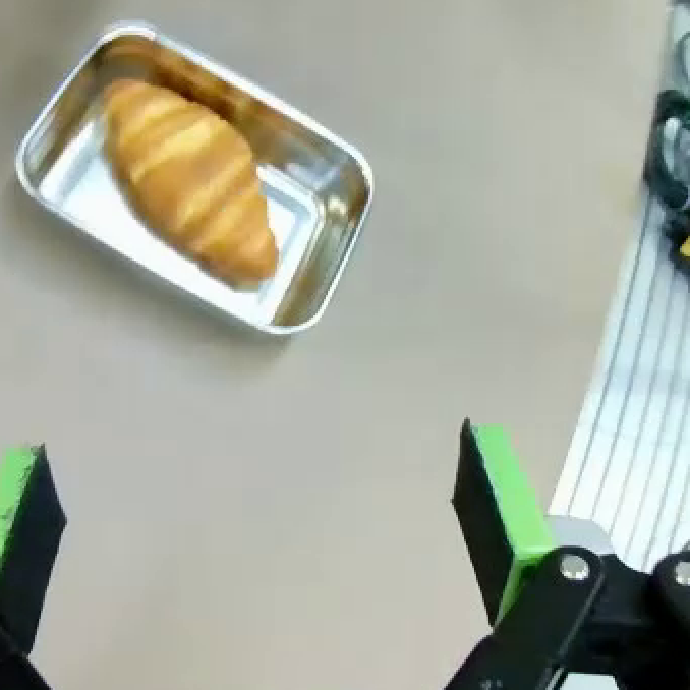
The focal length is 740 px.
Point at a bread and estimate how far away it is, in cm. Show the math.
Position in the image: (186, 167)
Edge pixels: (104, 112), (274, 239)
Size in pixels = sqrt((274 - 104)^2 + (239 - 112)^2) = 212 px
True size: about 12.5 cm
Distance from the camera = focal length * true size / size in pixels = 740 * 12.5 / 212 = 43.6 cm
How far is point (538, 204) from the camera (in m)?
0.533
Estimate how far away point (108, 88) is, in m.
0.438
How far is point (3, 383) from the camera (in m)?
0.382
